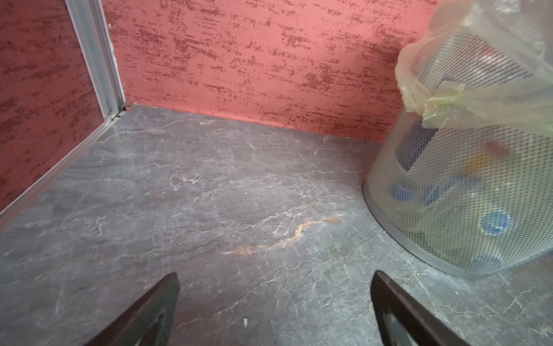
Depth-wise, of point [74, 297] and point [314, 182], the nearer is point [74, 297].
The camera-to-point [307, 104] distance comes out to 472 mm.
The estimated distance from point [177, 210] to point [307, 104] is 363 mm.
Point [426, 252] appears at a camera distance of 260 mm.
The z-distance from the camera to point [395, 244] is 278 mm.
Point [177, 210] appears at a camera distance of 244 mm.
